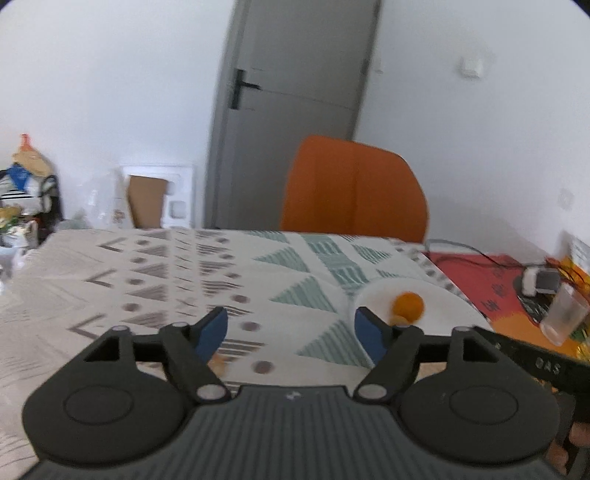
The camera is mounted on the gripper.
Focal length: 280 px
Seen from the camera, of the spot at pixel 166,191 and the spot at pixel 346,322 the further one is the spot at pixel 166,191.
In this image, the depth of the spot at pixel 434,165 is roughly 102.9 centimeters.
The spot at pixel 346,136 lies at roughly 163.4 centimeters from the camera.
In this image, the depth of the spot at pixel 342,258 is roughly 43.5 centimeters.
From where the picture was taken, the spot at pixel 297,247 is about 44.3 centimeters away.
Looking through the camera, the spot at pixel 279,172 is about 162.9 centimeters away.
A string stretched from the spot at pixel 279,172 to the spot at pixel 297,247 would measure 127.5 centimeters.
